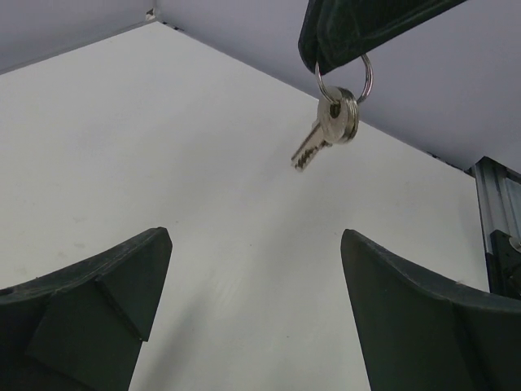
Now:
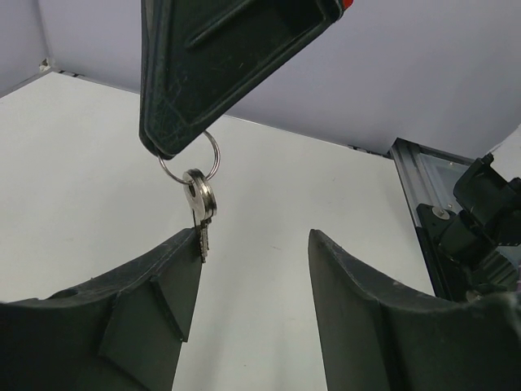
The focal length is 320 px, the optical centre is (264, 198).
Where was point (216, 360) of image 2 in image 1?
[262, 324]
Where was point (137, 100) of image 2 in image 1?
[228, 63]
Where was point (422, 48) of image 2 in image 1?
out of view
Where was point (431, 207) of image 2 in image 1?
[508, 236]
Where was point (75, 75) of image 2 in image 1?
[176, 28]
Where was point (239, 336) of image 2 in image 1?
[287, 308]
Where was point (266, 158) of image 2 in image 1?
[342, 145]
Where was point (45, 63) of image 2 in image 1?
[151, 12]
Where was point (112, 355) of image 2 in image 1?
on the gripper
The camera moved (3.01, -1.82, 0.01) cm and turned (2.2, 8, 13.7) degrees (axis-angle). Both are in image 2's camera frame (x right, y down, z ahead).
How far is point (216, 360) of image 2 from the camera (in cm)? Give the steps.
In image 1: (262, 324)
Lens distortion: small
With the camera's turn undone = (262, 324) rotated by (-2.2, -8, -13.7) degrees = (249, 341)
Shift in x = 249 − 216 = 33 px
Pixels from centre = 249 − 264 = -15 px
Depth = (focal length × move right − pixels from centre × move ahead) ÷ shift = (320 × 3.01 − (-15) × 0.01) ÷ 33 = (963.2 − (-0.15)) ÷ 33 = 963.35 ÷ 33 = 29.2 cm
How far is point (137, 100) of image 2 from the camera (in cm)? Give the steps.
In image 1: (228, 63)
Lens distortion: small
With the camera's turn undone = (228, 63) rotated by (-2.2, -8, -13.7) degrees = (153, 91)
Shift in x = 153 − 137 = 16 px
Pixels from centre = 153 − 264 = -111 px
Depth = (focal length × move right − pixels from centre × move ahead) ÷ shift = (320 × 3.01 − (-111) × 0.01) ÷ 16 = (963.2 − (-1.11)) ÷ 16 = 964.31 ÷ 16 = 60.3 cm
